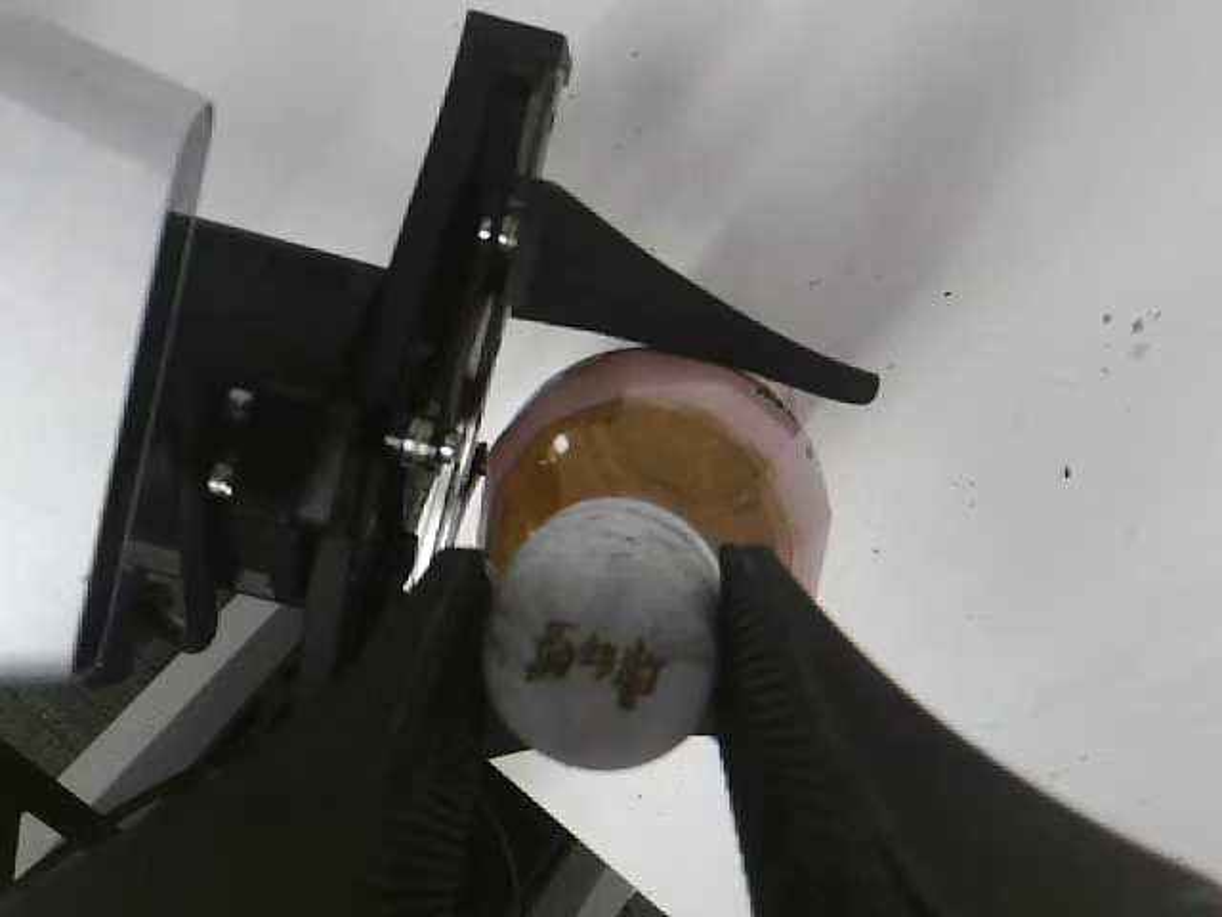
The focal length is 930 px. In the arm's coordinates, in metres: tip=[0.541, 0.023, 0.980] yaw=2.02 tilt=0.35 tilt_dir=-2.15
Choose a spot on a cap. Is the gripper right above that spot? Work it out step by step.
Cap: pixel (608, 660)
Spot straight below the gripper: (606, 619)
Error right in the image ≈ 0.003 m
Error up in the image ≈ 0.001 m
Image right, in the arm's axes = (cos(yaw), sin(yaw)) = (cos(2.02), sin(2.02)) = (-0.434, 0.901)
Image up, in the arm's axes = (-sin(yaw), cos(yaw)) = (-0.901, -0.434)
Move = error right × image right + error up × image up = 0.003 × (-0.434, 0.901) + 0.001 × (-0.901, -0.434) = (-0.002, 0.002) m
Target = tip + move = (0.541, 0.023) + (-0.002, 0.002) = (0.539, 0.025) m
Length of the move = √((-0.002)² + 0.002²) = 0.003 m
Lined up (within 0.02 m)? 0.003 < 0.02, so yes
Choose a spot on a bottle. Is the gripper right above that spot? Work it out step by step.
Bottle: pixel (659, 449)
Spot straight below the gripper: (606, 619)
Error right in the image ≈ 0.003 m
Error up in the image ≈ 0.018 m
Image right, in the arm's axes = (cos(yaw), sin(yaw)) = (cos(2.02), sin(2.02)) = (-0.434, 0.901)
Image up, in the arm's axes = (-sin(yaw), cos(yaw)) = (-0.901, -0.434)
Move = error right × image right + error up × image up = 0.003 × (-0.434, 0.901) + 0.018 × (-0.901, -0.434) = (-0.018, -0.005) m
Target = tip + move = (0.541, 0.023) + (-0.018, -0.005) = (0.523, 0.018) m
Length of the move = √((-0.018)² + (-0.005)²) = 0.019 m
Lined up (within 0.02 m)? 0.019 < 0.02, so yes
